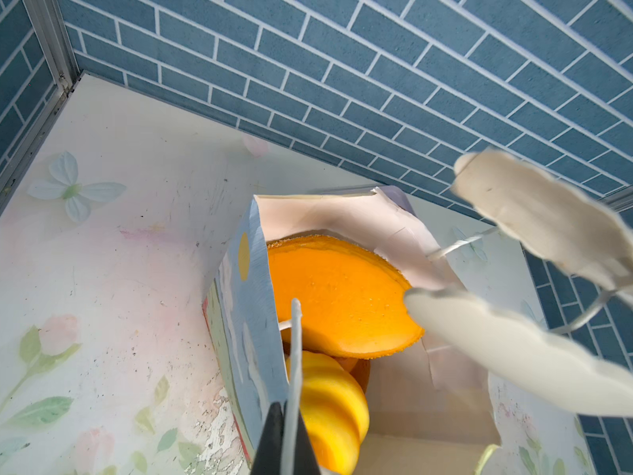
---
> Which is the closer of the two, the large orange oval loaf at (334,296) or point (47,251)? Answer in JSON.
{"value": "large orange oval loaf at (334,296)"}
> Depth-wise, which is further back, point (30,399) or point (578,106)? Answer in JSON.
{"value": "point (578,106)"}
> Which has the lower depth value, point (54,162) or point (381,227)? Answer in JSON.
{"value": "point (381,227)"}
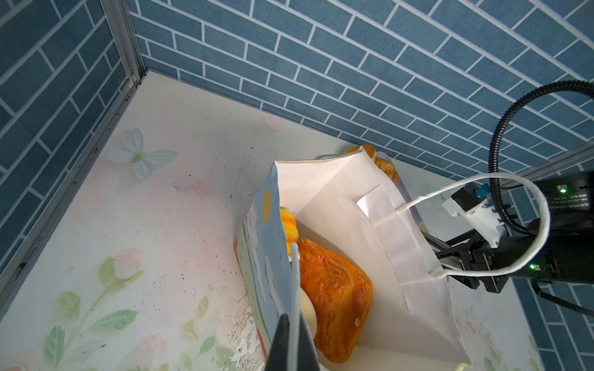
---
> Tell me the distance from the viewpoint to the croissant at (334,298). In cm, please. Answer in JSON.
{"value_cm": 24.2}
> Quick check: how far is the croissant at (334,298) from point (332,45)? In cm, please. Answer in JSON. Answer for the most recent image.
{"value_cm": 46.5}
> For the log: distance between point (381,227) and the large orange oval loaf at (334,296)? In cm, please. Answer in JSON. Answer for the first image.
{"value_cm": 6.4}
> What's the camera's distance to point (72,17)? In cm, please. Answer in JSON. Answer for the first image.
{"value_cm": 40.8}
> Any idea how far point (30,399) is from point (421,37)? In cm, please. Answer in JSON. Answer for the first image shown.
{"value_cm": 68.1}
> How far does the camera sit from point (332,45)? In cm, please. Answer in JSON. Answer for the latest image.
{"value_cm": 44.5}
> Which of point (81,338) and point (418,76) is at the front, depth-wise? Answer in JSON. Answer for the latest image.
{"value": "point (81,338)"}
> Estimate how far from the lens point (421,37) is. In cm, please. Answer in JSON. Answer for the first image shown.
{"value_cm": 45.4}
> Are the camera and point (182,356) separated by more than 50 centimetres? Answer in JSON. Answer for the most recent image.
{"value": false}
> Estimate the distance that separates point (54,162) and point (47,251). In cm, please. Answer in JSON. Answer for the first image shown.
{"value_cm": 13.7}
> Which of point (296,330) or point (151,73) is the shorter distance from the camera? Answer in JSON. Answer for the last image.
{"value": "point (296,330)"}
